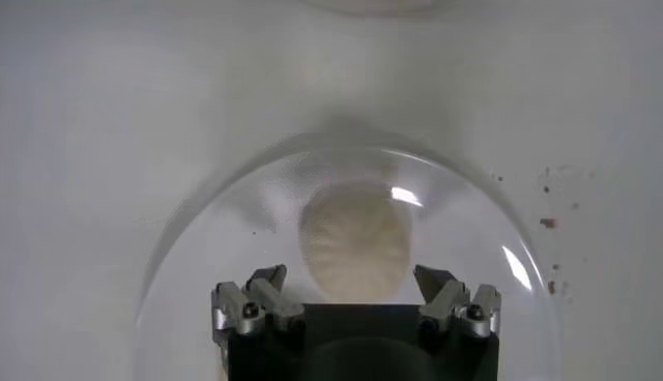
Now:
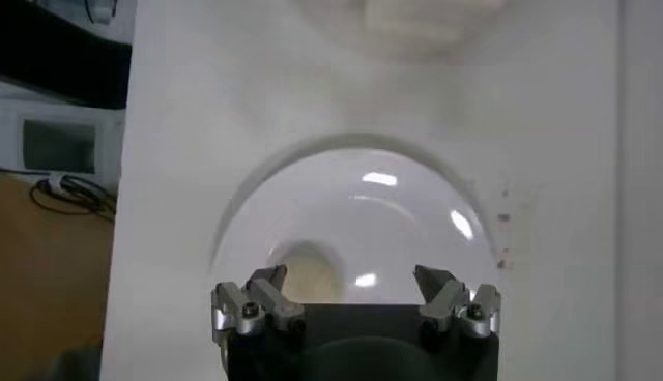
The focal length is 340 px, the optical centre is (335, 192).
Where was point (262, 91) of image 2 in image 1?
[187, 79]
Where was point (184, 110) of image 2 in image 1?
[74, 116]
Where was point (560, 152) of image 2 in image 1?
[614, 124]
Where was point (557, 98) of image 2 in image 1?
[602, 51]
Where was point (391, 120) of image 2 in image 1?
[377, 102]
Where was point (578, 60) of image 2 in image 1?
out of view
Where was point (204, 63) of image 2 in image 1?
[97, 46]
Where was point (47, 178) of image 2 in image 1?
out of view
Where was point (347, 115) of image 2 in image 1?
[314, 101]
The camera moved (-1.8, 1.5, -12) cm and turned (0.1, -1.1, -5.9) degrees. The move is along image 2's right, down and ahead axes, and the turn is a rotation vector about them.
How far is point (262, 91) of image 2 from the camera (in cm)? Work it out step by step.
Same point in image 1: (187, 79)
Lens distortion: small
Without the rotation = (187, 79) rotated by (-0.1, 1.1, 5.9) degrees = (207, 66)
Disparity in x = 207 − 262 = -55 px
Pixels from centre = 207 − 335 = -128 px
Depth = (focal length × move right − pixels from centre × move ahead) ÷ disparity = (340 × (-1.8) − (-128) × (-12)) ÷ (-55) = (-612 − 1536) ÷ (-55) = -2148 ÷ (-55) = 39.1 cm
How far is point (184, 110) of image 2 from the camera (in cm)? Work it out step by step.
Same point in image 1: (74, 116)
Lens distortion: small
Without the rotation = (74, 116) rotated by (-0.1, 1.1, 5.9) degrees = (93, 92)
Disparity in x = 93 − 184 = -91 px
Pixels from centre = 93 − 335 = -242 px
Depth = (focal length × move right − pixels from centre × move ahead) ÷ disparity = (340 × (-1.8) − (-242) × (-12)) ÷ (-91) = (-612 − 2904) ÷ (-91) = -3516 ÷ (-91) = 38.6 cm
